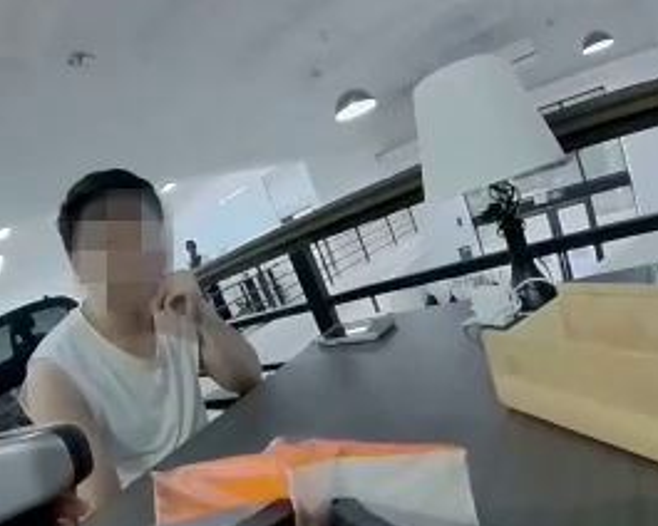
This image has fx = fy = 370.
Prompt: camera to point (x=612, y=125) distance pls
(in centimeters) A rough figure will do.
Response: That's 54 cm.

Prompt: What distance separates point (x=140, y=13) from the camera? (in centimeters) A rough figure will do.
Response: 297 cm from the camera.

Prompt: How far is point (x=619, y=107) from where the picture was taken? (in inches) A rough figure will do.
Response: Point (x=619, y=107) sits about 21 in away.

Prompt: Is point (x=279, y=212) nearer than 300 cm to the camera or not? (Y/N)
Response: N.

